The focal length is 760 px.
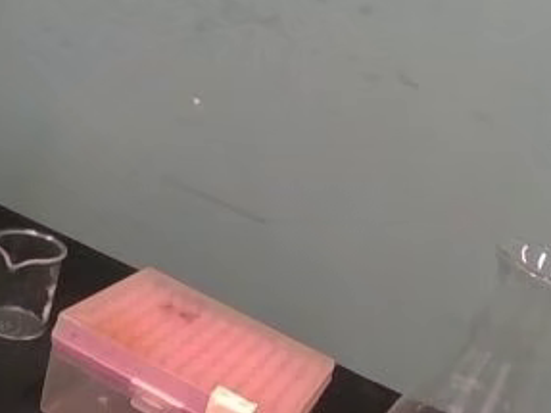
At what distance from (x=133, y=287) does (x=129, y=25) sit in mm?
461

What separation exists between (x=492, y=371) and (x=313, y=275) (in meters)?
0.457

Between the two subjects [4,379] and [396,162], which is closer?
[4,379]

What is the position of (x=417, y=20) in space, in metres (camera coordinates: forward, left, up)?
(0.684, -0.125, 0.162)

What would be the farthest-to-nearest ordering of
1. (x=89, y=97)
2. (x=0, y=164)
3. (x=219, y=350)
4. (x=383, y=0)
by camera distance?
1. (x=0, y=164)
2. (x=89, y=97)
3. (x=383, y=0)
4. (x=219, y=350)

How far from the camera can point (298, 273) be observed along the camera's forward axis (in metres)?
0.776

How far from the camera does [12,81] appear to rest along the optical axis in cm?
83.8

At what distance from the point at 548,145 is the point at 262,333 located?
39.5 cm

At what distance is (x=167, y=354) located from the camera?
1.110 feet

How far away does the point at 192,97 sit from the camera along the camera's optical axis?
772mm

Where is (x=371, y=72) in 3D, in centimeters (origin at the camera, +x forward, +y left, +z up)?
(70.7, -8.7, 12.1)

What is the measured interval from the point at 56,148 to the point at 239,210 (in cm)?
22.1

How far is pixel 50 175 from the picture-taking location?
85.0 cm

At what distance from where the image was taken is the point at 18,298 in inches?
15.46

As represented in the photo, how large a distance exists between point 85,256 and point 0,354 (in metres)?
0.131

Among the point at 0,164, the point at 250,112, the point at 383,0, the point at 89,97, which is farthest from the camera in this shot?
the point at 0,164

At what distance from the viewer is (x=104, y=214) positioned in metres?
0.837

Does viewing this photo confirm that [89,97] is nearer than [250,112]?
No

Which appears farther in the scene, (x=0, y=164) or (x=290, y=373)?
(x=0, y=164)

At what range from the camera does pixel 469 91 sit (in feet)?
2.238

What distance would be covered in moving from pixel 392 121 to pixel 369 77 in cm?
4.5

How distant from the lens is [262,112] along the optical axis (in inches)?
29.59

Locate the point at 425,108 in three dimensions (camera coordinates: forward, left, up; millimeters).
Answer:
(698, -135, 87)
